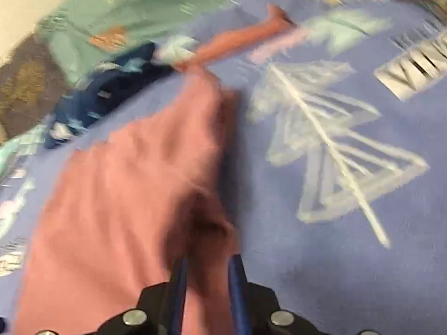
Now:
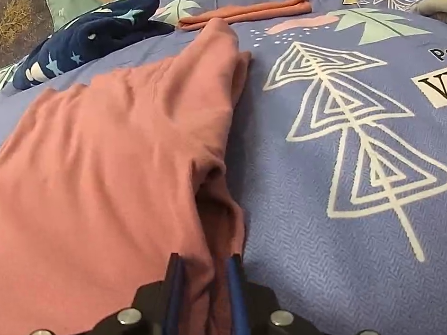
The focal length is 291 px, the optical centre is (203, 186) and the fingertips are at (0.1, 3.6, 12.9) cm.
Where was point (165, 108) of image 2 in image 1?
[166, 153]
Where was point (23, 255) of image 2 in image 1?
[73, 298]
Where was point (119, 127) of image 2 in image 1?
[135, 175]
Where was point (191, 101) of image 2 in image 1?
[184, 144]
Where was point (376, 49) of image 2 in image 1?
[340, 53]
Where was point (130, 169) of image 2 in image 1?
[147, 211]
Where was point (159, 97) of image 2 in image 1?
[161, 145]
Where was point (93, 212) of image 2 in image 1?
[123, 254]
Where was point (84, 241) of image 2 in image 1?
[120, 281]
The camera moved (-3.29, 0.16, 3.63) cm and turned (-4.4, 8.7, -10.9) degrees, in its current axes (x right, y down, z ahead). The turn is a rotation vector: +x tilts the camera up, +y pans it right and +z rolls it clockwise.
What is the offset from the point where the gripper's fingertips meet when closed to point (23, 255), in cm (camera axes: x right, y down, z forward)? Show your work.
Match in image 1: (73, 298)
Lens distortion: too large to triangulate
Depth ~ 14.4 cm
Right of the camera ~ -10.6 cm
Down from the camera ~ 4.0 cm
Offset = (right, down, depth) - fingertips = (-10.6, 4.0, 14.4) - (0.1, 3.6, 12.9) = (-10.7, 0.4, 1.5) cm
Would closing now pinch that exact spot? no
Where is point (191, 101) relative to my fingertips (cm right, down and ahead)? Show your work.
Match in image 1: (184, 144)
Lens distortion: small
Corrected for the turn = (184, 144) rotated by (4.4, -8.7, 10.9) degrees = (149, 113)
Disparity in x = 149 - 191 = -42 px
Pixels from centre = 149 - 203 = -54 px
Depth = (focal length * move right - pixels from centre * move ahead) / disparity = (291 * (-3.29) - (-54) * 3.63) / (-42) = (-957.39 - (-196.02)) / (-42) = -761.37 / (-42) = 18.1 cm
Right of the camera ~ -0.8 cm
Down from the camera ~ -5.5 cm
Offset = (right, down, depth) - fingertips = (-0.8, -5.5, 18.1) - (0.1, 3.6, 12.9) = (-0.9, -9.1, 5.2) cm
Would closing now pinch that exact spot? no
